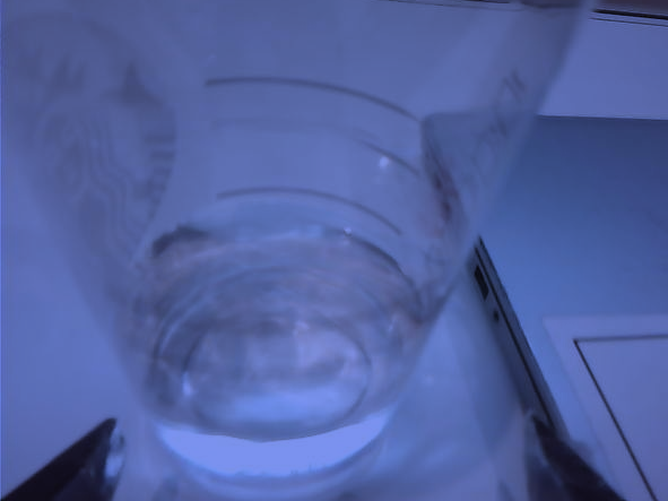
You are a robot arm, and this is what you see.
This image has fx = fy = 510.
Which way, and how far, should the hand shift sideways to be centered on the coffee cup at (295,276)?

left: 0.018 m

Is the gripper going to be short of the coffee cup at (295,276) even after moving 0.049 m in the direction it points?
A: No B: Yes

B

